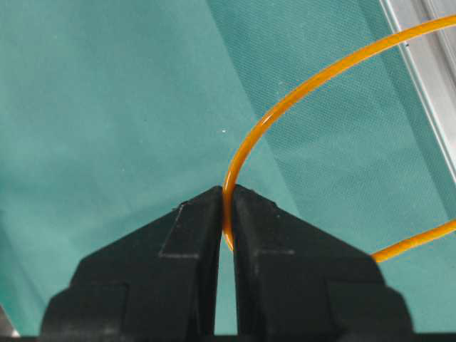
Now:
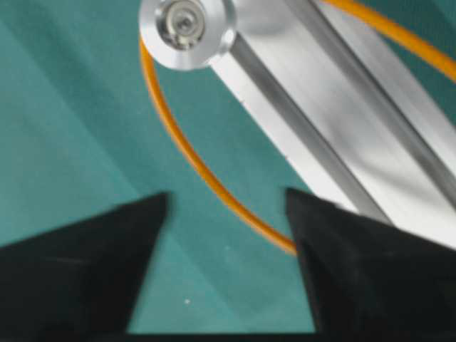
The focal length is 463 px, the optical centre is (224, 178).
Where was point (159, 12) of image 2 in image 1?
out of view
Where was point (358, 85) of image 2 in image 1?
out of view
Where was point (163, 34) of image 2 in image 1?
out of view
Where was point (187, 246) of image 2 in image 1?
[241, 60]
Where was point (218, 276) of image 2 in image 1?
[262, 95]
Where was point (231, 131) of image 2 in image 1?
out of view
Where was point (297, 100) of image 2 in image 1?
out of view
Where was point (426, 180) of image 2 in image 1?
out of view
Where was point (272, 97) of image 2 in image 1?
out of view
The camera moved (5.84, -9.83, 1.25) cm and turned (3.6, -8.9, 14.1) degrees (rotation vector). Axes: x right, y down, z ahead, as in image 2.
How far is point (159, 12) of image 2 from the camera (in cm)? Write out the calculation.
Match in image 1: out of view, so can't triangulate
Depth by eye ~ 16.1 cm
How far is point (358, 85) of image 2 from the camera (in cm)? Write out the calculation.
Match in image 1: out of view, so can't triangulate
Depth by eye ~ 18.8 cm
